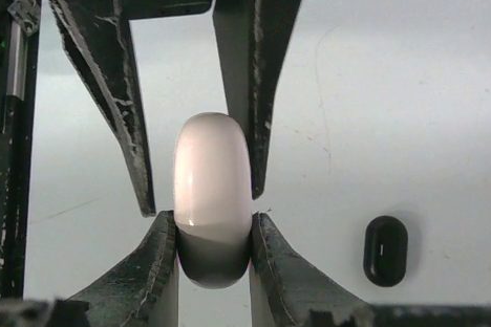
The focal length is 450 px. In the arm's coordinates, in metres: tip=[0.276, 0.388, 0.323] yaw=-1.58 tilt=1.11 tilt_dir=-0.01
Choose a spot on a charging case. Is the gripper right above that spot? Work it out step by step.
Charging case: at (212, 191)
Going straight down, the gripper lands at: (218, 221)
Gap right in the image ≈ -0.002 m
Gap up in the image ≈ 0.005 m
Image right, in the arm's axes = (cos(yaw), sin(yaw)) = (cos(-1.58), sin(-1.58)) = (-0.009, -1.000)
Image up, in the arm's axes = (-sin(yaw), cos(yaw)) = (1.000, -0.009)
Move = gap right × image right + gap up × image up = -0.002 × (-0.009, -1.000) + 0.005 × (1.000, -0.009) = (0.005, 0.002) m
Goal = tip + move = (0.276, 0.388) + (0.005, 0.002) = (0.281, 0.390) m
Length of the move = √(0.005² + 0.002²) = 0.005 m
Lined up (within 0.02 m)? 0.005 < 0.02, so yes
